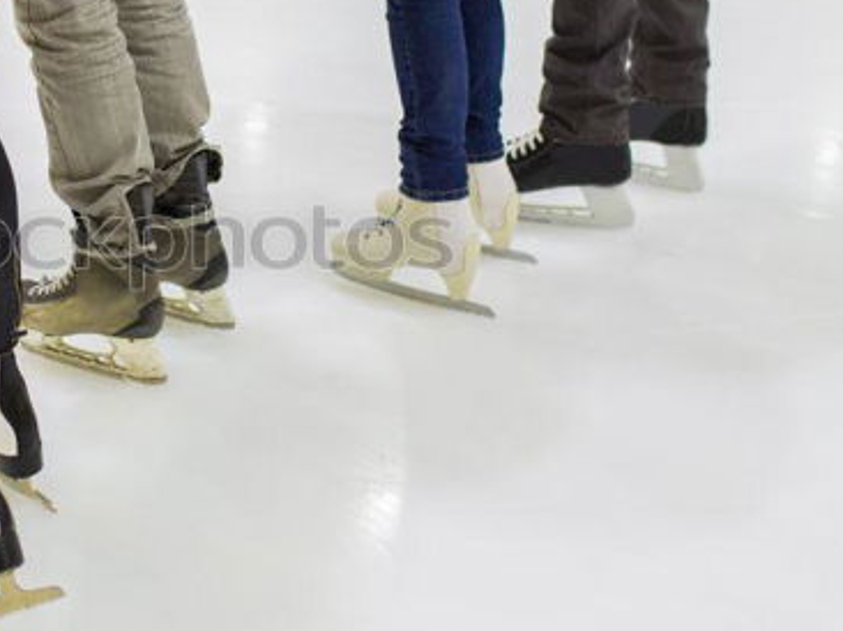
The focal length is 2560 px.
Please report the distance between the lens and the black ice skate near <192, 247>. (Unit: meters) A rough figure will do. 3.6 m.
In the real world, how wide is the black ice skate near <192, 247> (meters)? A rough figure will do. 0.1 m.
